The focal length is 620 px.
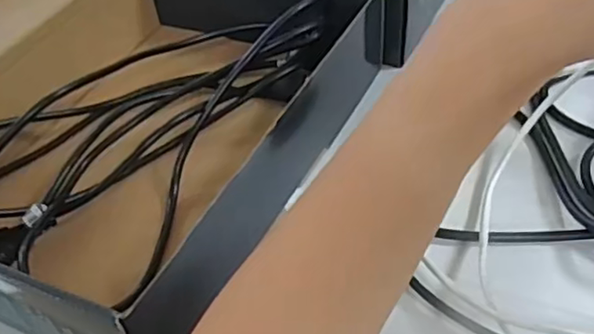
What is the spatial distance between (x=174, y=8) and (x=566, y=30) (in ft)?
1.605

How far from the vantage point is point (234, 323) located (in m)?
0.244

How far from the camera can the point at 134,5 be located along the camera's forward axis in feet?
1.922

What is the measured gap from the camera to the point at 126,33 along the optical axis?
0.585 m

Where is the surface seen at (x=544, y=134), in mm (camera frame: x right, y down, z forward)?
(176, -21, 446)

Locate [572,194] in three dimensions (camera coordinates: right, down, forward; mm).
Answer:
(181, 19, 407)

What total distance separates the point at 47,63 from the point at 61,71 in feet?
0.053

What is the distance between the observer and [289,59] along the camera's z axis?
53.8 cm

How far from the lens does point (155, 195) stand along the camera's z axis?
0.448 m

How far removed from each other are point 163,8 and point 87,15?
0.091 m

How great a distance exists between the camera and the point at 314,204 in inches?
9.31

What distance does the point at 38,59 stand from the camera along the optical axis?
0.507m

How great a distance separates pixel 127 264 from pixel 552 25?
1.035ft

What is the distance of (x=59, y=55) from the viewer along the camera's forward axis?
0.527m

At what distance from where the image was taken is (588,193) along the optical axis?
16.02 inches

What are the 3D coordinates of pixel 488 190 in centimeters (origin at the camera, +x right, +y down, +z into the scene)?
(12.8, 1.7, 41.5)
